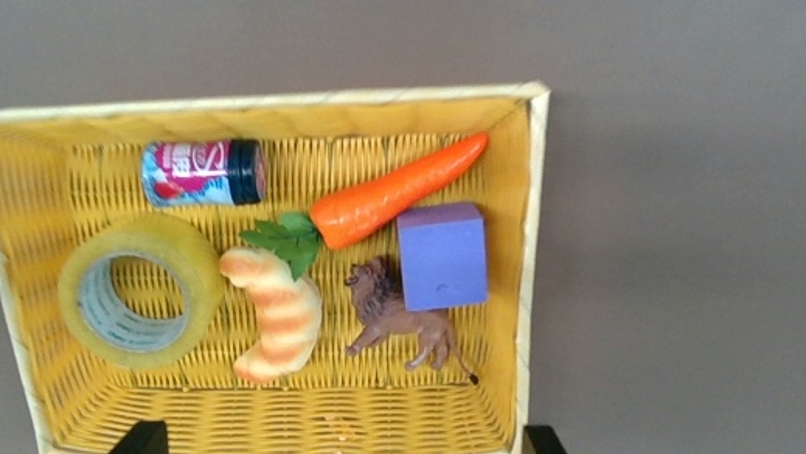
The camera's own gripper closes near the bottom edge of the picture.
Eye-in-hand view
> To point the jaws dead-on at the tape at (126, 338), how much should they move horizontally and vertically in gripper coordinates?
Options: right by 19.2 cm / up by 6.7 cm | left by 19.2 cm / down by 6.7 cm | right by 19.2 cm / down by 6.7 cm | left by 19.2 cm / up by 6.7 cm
left by 19.2 cm / down by 6.7 cm
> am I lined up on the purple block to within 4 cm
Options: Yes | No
No
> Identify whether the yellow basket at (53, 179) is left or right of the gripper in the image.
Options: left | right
left
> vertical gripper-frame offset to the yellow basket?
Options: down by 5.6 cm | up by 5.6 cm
up by 5.6 cm
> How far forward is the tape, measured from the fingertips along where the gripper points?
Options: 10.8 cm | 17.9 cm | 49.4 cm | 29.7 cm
29.7 cm
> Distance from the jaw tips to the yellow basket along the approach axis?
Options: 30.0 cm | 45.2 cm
30.0 cm
